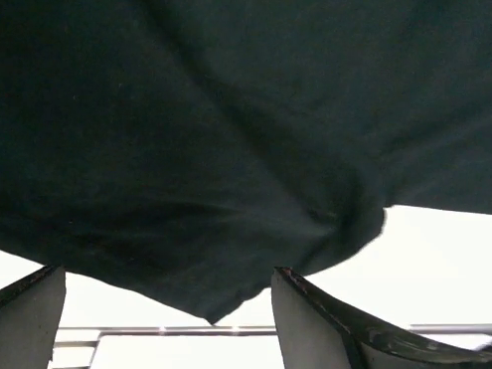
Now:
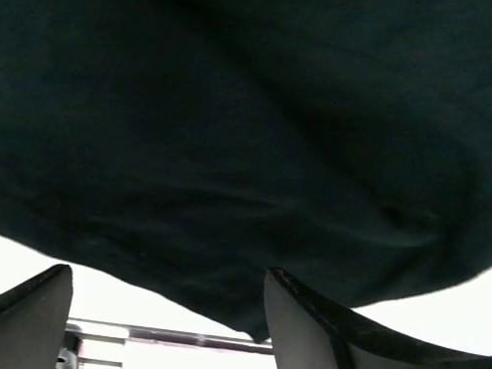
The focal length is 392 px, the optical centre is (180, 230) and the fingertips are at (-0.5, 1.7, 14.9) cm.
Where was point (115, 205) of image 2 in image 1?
[118, 219]
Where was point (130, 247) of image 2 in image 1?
[122, 254]
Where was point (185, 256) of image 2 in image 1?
[165, 258]
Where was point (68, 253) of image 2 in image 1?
[69, 264]
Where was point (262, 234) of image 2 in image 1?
[226, 235]
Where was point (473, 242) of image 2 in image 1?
[357, 230]
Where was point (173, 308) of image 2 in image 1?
[146, 305]
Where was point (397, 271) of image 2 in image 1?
[312, 254]
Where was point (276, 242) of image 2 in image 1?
[235, 241]
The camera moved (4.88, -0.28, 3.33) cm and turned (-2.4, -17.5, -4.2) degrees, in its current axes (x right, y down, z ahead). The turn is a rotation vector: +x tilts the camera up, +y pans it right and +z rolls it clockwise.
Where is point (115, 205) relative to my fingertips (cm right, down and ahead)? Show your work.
Match in image 1: (118, 219)
Lens distortion: small
Corrected for the turn = (118, 219) rotated by (2.4, 17.5, 4.2) degrees = (240, 202)
Parallax in x = 240 - 115 = 125 px
Pixels from centre = 240 - 180 = 60 px
Depth = (focal length * move right - pixels from centre * move ahead) / parallax = (392 * 4.88 - 60 * 3.33) / 125 = (1912.96 - 199.8) / 125 = 1713.16 / 125 = 13.7 cm
Right of the camera = (x - centre x) * depth / focal length = (115 - 180) * 13.7 / 392 = -2.3 cm
Down from the camera = (y - centre y) * depth / focal length = (205 - 230) * 13.7 / 392 = -0.9 cm
Offset = (right, down, depth) - fingertips = (-2.3, -0.9, 13.7) - (-0.5, 1.7, 14.9) = (-1.8, -2.6, -1.2) cm
Would closing now pinch that exact spot? no
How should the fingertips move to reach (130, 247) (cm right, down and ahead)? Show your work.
Match in image 1: (122, 254)
Lens distortion: small
Corrected for the turn = (122, 254) rotated by (2.4, 17.5, 4.2) degrees = (242, 238)
Parallax in x = 242 - 130 = 112 px
Pixels from centre = 242 - 180 = 62 px
Depth = (focal length * move right - pixels from centre * move ahead) / parallax = (392 * 4.88 - 62 * 3.33) / 112 = (1912.96 - 206.46) / 112 = 1706.5 / 112 = 15.2 cm
Right of the camera = (x - centre x) * depth / focal length = (130 - 180) * 15.2 / 392 = -1.9 cm
Down from the camera = (y - centre y) * depth / focal length = (247 - 230) * 15.2 / 392 = 0.7 cm
Offset = (right, down, depth) - fingertips = (-1.9, 0.7, 15.2) - (-0.5, 1.7, 14.9) = (-1.4, -1.0, 0.3) cm
Would closing now pinch that exact spot? maybe
